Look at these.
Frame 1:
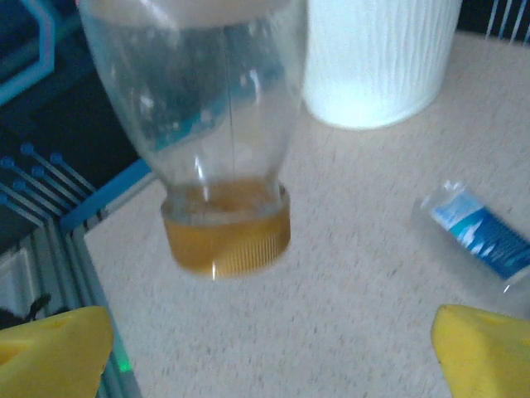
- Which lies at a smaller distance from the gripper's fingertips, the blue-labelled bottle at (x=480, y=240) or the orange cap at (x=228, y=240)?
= orange cap
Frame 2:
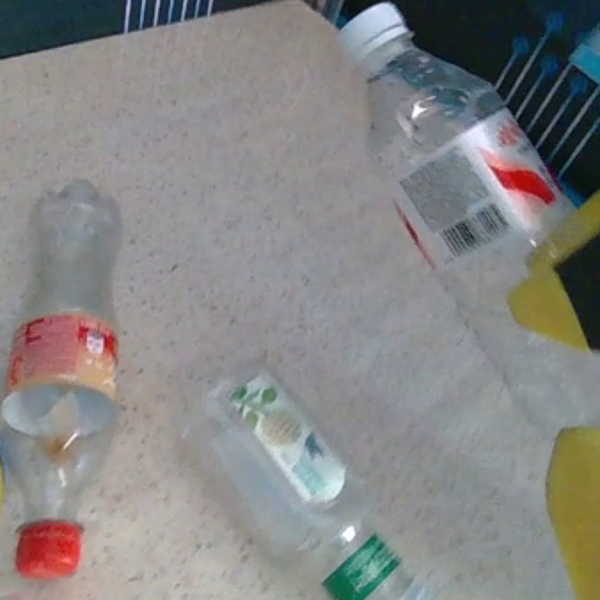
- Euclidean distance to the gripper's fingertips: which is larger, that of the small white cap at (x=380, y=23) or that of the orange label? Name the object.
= orange label
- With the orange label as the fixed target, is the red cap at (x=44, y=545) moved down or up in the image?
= up
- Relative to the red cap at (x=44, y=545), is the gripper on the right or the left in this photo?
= right
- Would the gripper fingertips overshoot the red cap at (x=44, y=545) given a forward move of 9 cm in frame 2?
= No.
